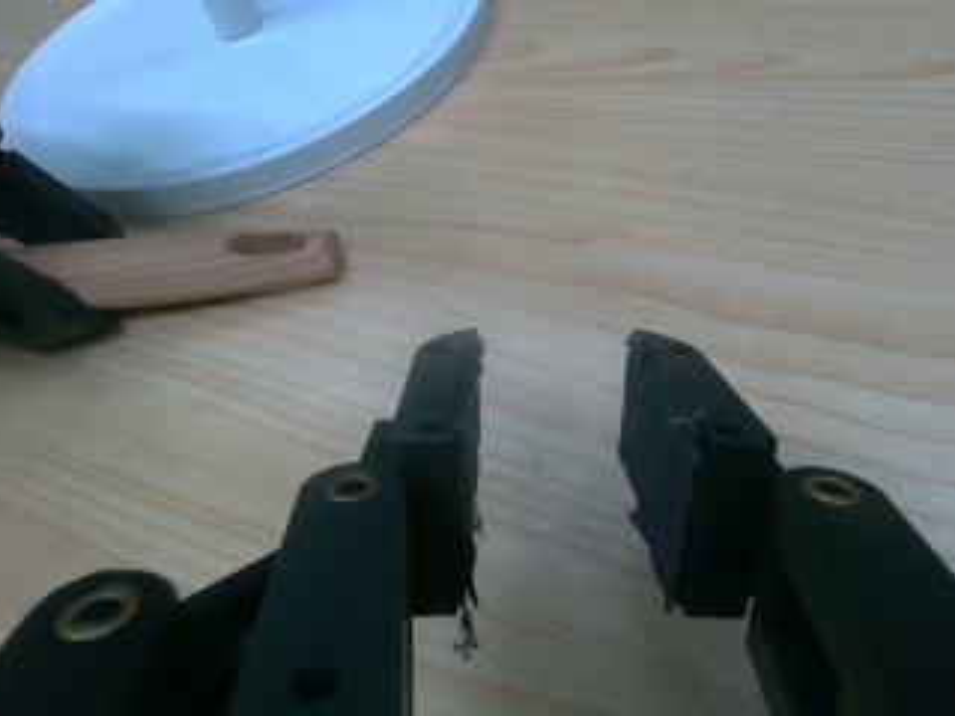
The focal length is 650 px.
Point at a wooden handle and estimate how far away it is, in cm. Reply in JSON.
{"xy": [156, 269], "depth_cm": 18.3}
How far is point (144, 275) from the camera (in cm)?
18.3
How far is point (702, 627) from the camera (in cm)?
11.8
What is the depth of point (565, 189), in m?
0.194
